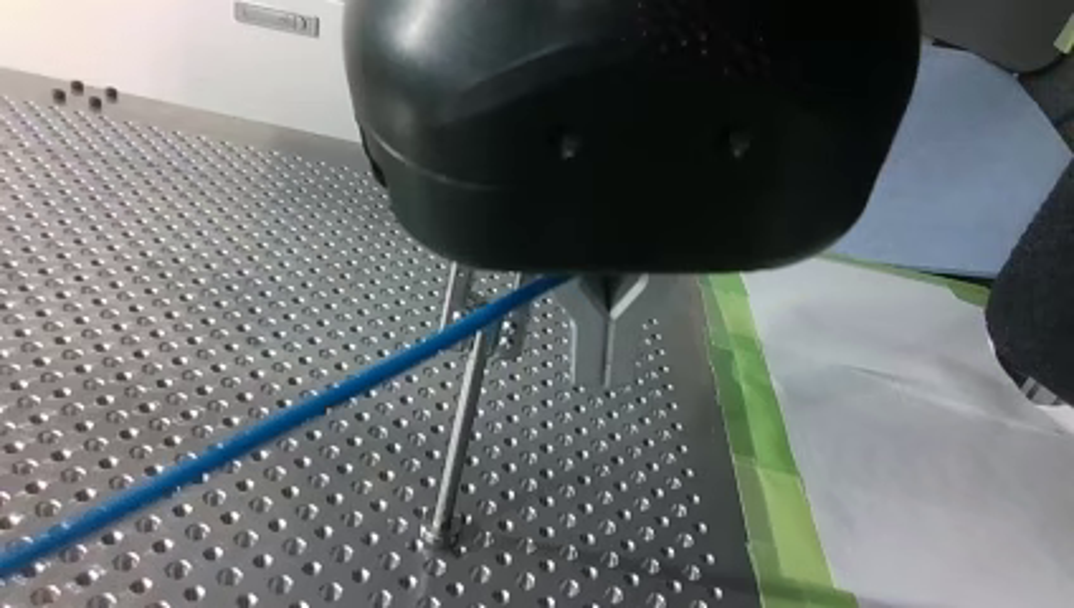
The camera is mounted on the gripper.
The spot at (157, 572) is 0 cm above the table.
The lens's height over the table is 27 cm.
